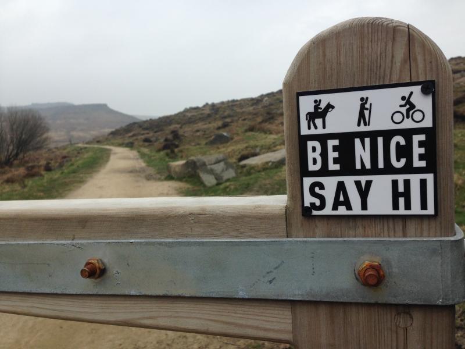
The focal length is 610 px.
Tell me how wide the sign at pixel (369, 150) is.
~0.099 meters

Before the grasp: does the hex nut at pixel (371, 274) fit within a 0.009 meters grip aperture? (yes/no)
no

